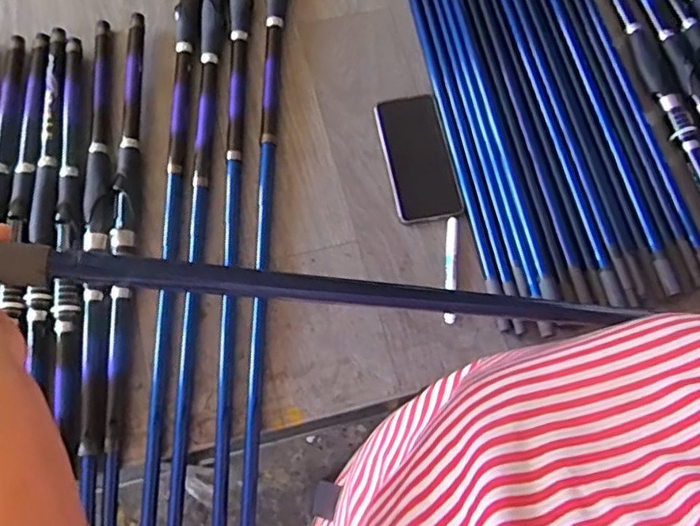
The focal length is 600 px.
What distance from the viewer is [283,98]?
72.8cm

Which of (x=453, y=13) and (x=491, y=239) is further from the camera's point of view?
(x=453, y=13)

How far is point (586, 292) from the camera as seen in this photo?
0.63m

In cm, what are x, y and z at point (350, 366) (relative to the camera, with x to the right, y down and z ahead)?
(0.0, 10.8, 62.4)

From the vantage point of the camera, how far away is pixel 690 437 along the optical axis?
0.26 m

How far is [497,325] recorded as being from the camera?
627mm

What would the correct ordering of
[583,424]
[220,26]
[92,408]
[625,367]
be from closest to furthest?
[583,424]
[625,367]
[92,408]
[220,26]

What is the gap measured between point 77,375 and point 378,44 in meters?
0.52

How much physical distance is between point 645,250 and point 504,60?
0.29 m

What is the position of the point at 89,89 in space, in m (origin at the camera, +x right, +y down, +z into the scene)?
(-0.310, -0.206, 0.708)

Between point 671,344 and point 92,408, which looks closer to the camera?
point 671,344

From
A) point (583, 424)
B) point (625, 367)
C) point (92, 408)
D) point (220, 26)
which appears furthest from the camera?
point (220, 26)

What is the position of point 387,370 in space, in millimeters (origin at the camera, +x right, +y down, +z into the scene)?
(39, 112, 624)

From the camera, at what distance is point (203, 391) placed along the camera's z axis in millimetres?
614

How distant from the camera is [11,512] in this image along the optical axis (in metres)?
0.24

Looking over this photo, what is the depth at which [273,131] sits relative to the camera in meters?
0.70

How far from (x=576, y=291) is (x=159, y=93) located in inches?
20.85

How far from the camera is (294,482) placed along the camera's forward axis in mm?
1311

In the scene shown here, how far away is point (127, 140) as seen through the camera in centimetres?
67.9

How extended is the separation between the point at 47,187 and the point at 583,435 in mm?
609

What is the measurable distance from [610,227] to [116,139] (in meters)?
0.57

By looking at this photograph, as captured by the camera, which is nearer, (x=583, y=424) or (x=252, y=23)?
(x=583, y=424)

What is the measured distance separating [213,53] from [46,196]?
258mm
